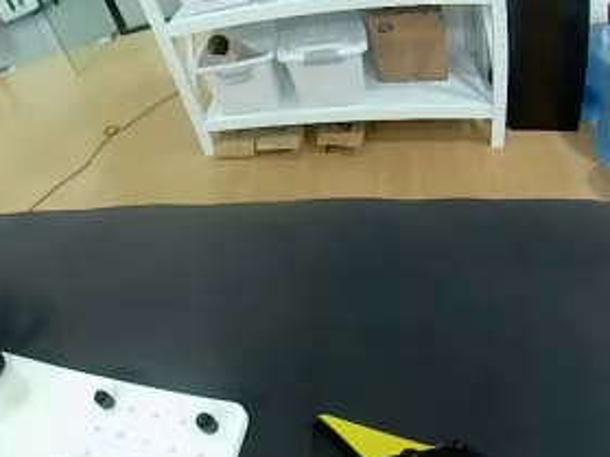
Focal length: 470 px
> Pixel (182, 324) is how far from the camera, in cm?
About 33.5 cm from the camera.
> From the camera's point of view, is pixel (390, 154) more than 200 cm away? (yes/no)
No.
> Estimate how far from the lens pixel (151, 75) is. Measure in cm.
Depth: 255.5 cm.
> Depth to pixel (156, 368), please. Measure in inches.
About 12.2 in.
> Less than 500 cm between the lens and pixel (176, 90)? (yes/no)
Yes.
